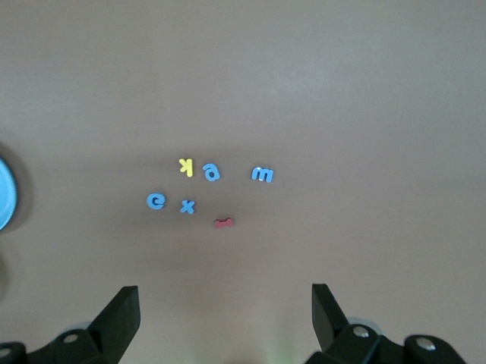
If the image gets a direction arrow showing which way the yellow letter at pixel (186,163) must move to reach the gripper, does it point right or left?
right
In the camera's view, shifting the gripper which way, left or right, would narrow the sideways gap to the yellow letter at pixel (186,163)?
left
